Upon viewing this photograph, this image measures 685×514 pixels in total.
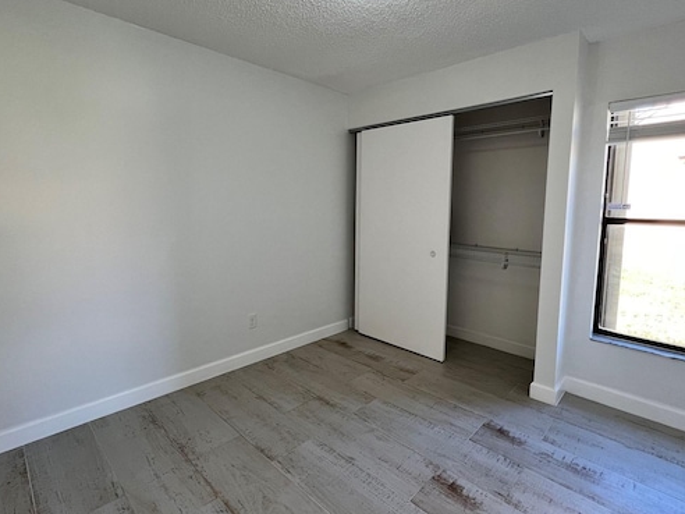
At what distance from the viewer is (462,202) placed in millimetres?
3502

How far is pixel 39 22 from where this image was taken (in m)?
1.66

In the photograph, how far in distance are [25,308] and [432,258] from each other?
273 centimetres

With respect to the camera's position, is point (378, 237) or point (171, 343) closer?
point (171, 343)

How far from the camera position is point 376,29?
2.08 m

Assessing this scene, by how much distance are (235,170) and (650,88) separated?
8.83 feet

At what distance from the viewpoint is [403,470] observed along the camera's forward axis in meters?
1.87

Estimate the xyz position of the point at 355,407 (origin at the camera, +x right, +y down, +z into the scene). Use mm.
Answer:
(73, 973, 2383)

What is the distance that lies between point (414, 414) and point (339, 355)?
0.93 metres

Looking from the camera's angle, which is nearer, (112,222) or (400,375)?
(112,222)

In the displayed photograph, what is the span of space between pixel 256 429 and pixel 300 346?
1.16 metres

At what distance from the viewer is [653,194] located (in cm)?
233

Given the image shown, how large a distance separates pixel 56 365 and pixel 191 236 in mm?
1053

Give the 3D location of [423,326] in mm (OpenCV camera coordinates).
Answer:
(684, 587, 3138)

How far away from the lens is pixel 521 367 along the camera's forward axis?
305 centimetres

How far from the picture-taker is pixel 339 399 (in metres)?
2.46

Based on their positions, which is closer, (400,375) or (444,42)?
(444,42)

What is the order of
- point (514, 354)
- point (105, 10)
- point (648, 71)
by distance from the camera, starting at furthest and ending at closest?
point (514, 354), point (648, 71), point (105, 10)

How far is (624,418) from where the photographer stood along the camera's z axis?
2.39 meters

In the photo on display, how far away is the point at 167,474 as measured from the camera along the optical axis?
5.74ft

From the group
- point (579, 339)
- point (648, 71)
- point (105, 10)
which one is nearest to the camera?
point (105, 10)

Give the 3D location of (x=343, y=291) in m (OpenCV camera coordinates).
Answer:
(-0.01, 0.34, 3.64)

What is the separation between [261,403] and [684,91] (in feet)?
10.3
